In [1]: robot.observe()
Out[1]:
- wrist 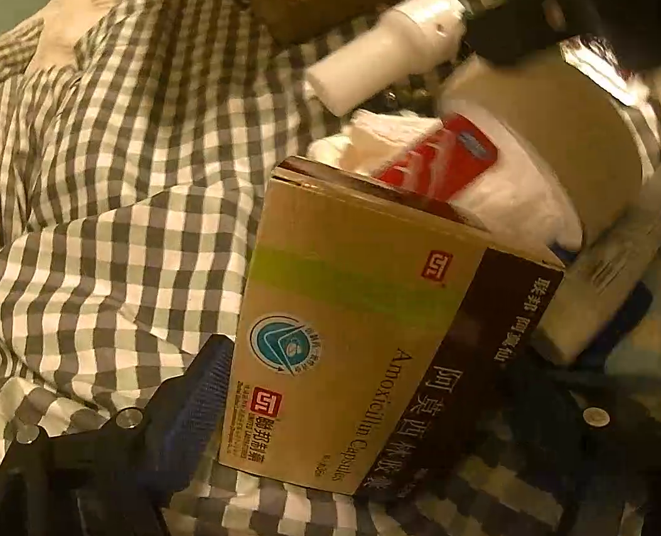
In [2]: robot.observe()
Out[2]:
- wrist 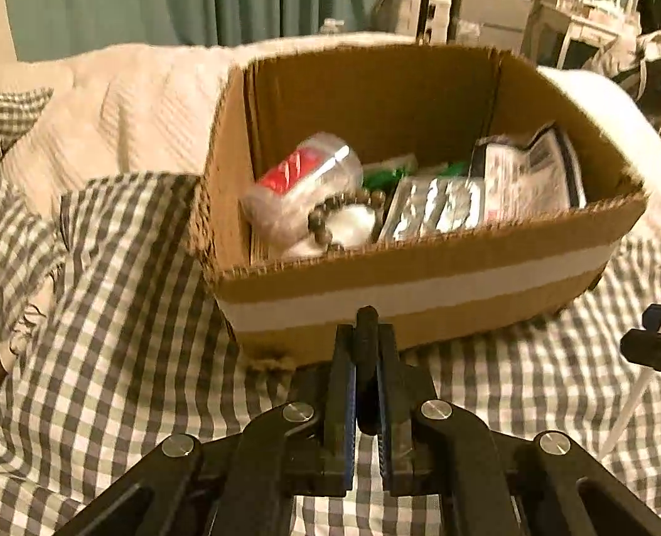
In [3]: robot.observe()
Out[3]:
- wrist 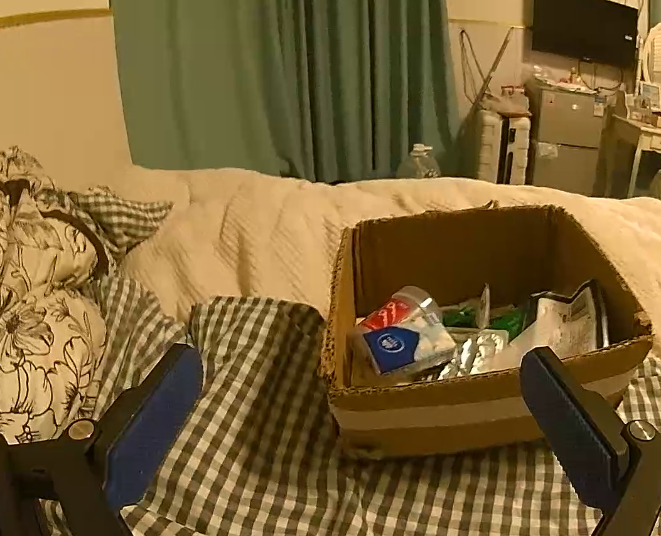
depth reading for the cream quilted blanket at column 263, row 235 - 0.572 m
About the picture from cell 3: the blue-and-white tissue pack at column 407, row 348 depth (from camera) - 0.300 m
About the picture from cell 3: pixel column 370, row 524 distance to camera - 0.268 m
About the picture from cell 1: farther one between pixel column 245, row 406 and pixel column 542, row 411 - pixel column 245, row 406
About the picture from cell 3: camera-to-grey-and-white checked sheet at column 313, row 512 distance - 0.275 m
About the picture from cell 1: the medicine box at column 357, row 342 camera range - 0.081 m
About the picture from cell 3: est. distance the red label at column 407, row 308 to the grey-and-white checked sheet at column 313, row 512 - 0.206 m
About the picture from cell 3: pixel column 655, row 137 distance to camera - 1.351 m
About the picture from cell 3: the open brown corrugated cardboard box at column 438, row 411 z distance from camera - 0.245 m
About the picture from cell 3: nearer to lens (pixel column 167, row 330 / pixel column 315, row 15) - pixel column 167, row 330
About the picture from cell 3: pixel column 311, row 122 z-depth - 2.067 m
